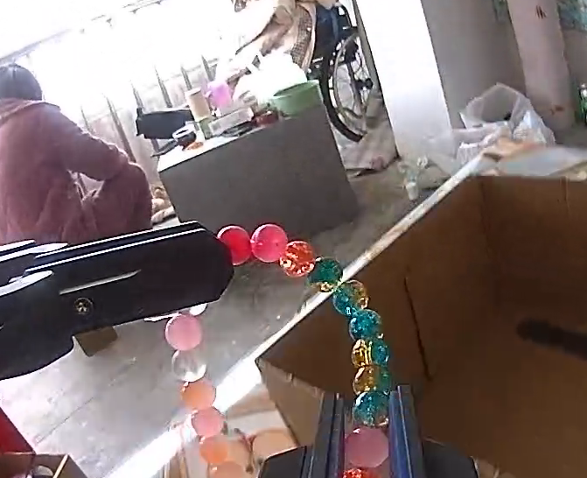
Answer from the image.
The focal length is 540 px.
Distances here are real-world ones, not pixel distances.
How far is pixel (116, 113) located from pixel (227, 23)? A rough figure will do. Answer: about 68 centimetres
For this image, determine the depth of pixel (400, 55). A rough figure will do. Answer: about 187 centimetres
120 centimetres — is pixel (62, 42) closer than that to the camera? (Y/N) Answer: N
